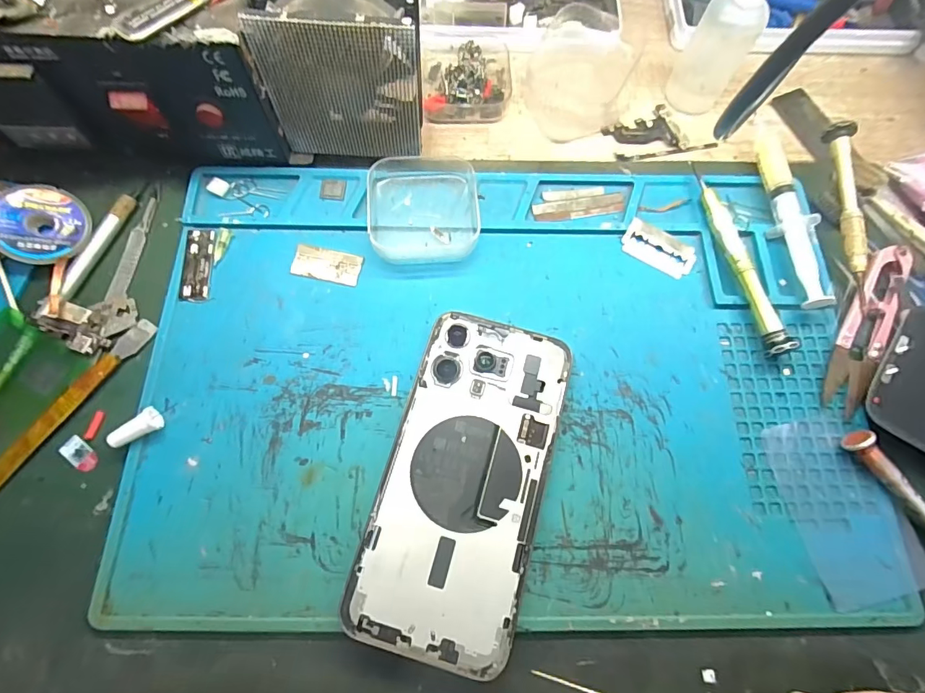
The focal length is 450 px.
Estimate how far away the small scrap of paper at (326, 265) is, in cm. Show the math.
Edges: (293, 258), (360, 272)
Real size ≈ 3.9 cm
Apparent size = √((360 − 293)² + (272 − 258)²) = 68 px
Depth = focal length × real size ÷ apparent size = 450 × 3.9 ÷ 68 = 25.8 cm
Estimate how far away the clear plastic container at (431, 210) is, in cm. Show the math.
Edges: (366, 210), (479, 210)
Real size ≈ 6.6 cm
Apparent size = 479 − 366 = 113 px
Depth = focal length × real size ÷ apparent size = 450 × 6.6 ÷ 113 = 26.3 cm
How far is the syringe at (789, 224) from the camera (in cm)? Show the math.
Edges: (772, 125), (807, 309)
Real size ≈ 11.1 cm
Apparent size = √((807 − 772)² + (309 − 125)²) = 187 px
Depth = focal length × real size ÷ apparent size = 450 × 11.1 ÷ 187 = 26.7 cm
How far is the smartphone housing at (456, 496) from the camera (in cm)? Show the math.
Edges: (515, 326), (418, 662)
Real size ≈ 17.1 cm
Apparent size = √((515 − 418)² + (662 − 326)²) = 350 px
Depth = focal length × real size ÷ apparent size = 450 × 17.1 ÷ 350 = 22.0 cm
